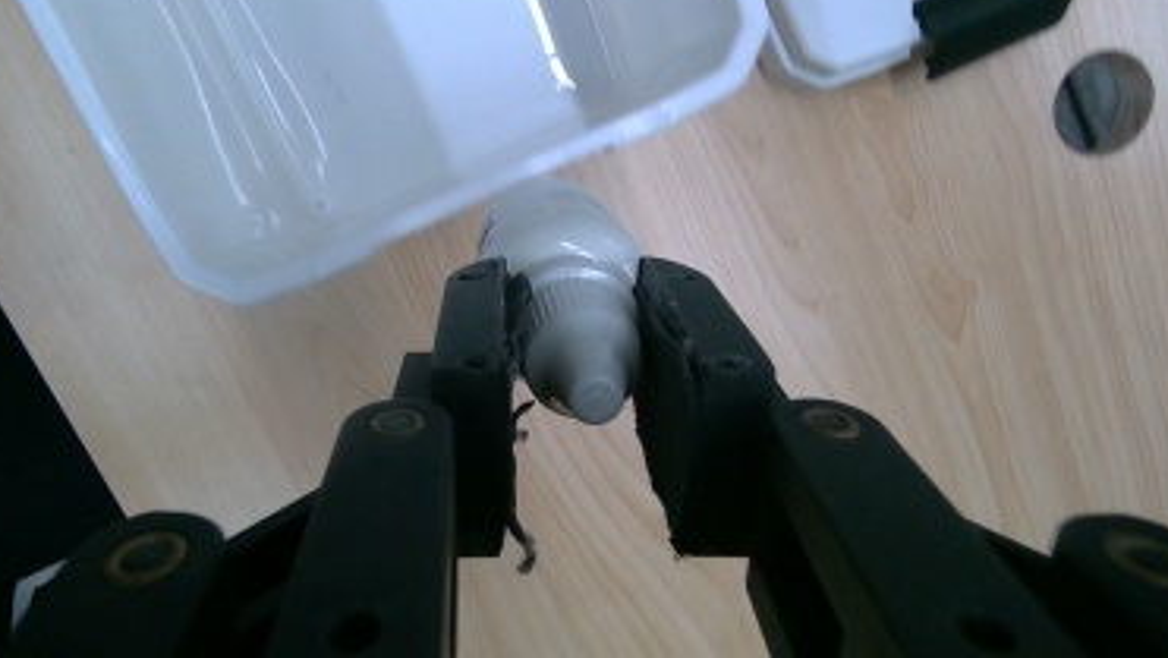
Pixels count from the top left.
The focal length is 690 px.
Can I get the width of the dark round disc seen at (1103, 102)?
Around 4.9 centimetres across.
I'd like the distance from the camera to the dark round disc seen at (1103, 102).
Roughly 32.4 centimetres.
